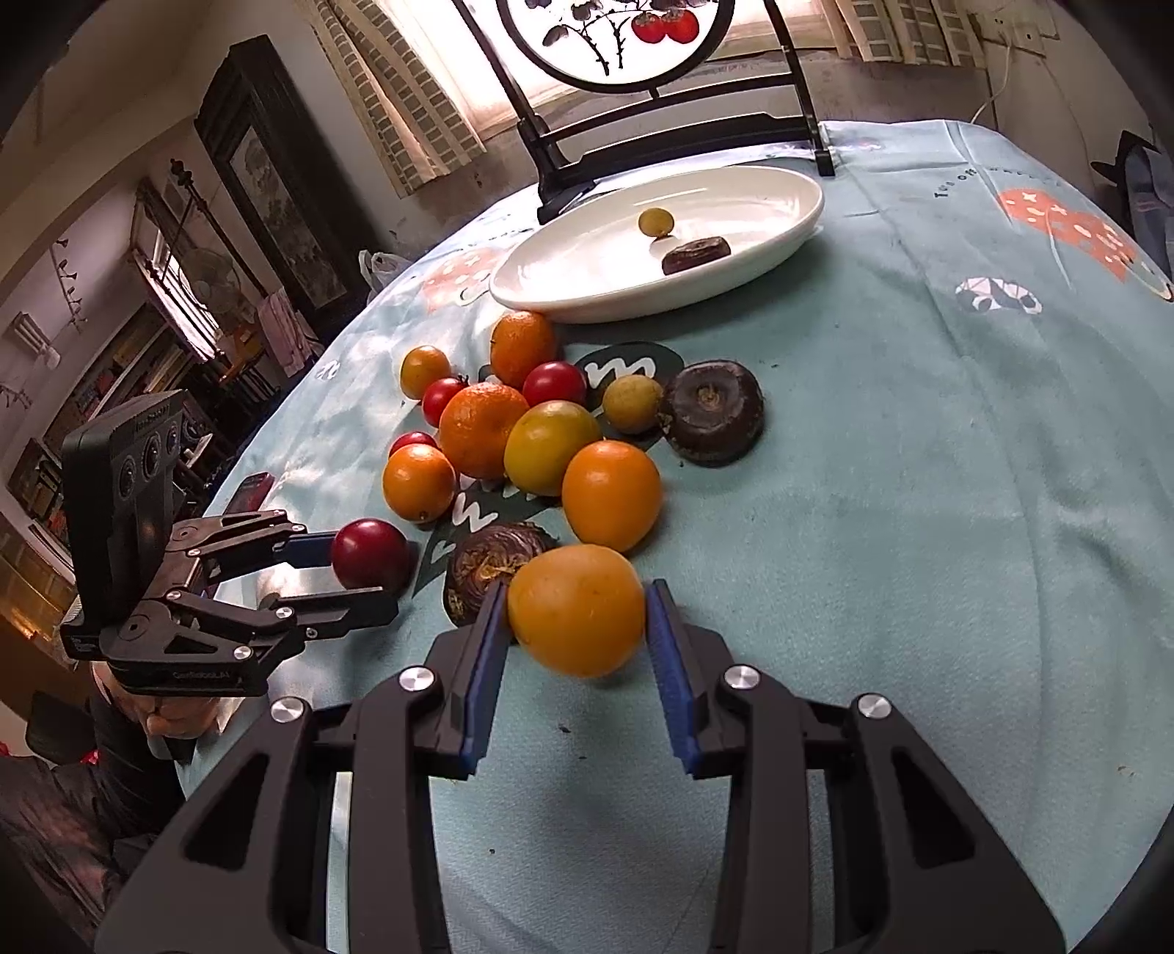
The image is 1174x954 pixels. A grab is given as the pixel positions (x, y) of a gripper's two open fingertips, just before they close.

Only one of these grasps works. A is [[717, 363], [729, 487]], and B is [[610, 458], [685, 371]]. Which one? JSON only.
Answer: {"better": "A", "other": "blocked"}

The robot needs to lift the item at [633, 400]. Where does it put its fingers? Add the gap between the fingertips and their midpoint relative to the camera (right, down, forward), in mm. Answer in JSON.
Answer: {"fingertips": [[600, 411], [782, 406]], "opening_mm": 83, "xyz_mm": [44, -30, 187]}

